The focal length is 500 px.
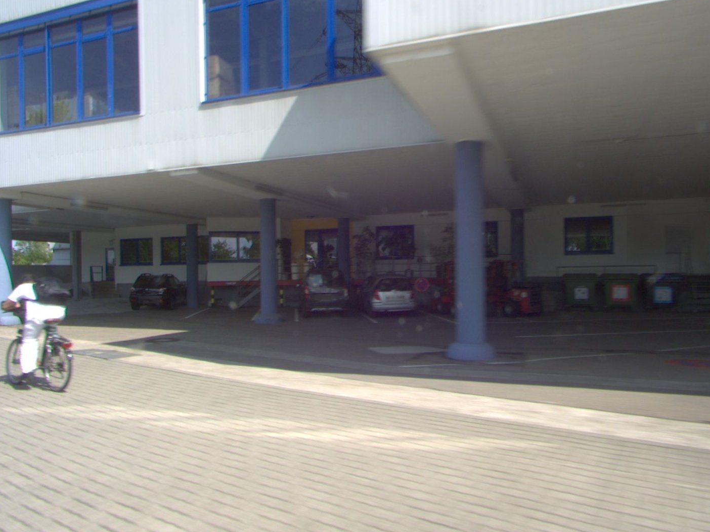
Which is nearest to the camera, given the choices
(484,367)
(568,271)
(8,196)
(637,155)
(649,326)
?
(484,367)

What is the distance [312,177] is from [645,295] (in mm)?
13355

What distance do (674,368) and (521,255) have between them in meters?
12.3

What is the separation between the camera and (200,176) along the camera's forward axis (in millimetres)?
13972

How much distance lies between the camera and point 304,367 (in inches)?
342

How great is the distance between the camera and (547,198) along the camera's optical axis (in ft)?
62.5

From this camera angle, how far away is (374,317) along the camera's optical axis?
59.6 ft

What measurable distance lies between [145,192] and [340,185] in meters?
6.98

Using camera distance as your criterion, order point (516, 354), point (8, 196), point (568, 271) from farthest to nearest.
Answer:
point (568, 271) > point (8, 196) > point (516, 354)

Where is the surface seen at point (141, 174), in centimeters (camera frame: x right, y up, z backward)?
(-595, 246, -1437)

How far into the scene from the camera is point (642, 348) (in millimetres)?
10748

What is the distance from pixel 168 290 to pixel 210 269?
97.0 inches

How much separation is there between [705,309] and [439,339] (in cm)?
1157

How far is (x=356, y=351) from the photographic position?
11.0 metres

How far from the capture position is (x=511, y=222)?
73.1ft

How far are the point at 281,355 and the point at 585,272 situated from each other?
15.9 metres

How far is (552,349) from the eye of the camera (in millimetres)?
11095

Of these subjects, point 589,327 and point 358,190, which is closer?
point 589,327

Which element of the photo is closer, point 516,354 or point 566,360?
point 566,360

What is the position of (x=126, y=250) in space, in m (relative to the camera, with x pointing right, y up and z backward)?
(-14.05, 0.88, -31.60)

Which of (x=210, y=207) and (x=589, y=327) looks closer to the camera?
(x=589, y=327)

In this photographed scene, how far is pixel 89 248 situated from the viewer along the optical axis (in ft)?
107

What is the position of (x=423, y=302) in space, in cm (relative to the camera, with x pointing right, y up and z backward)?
(317, -165, -2278)
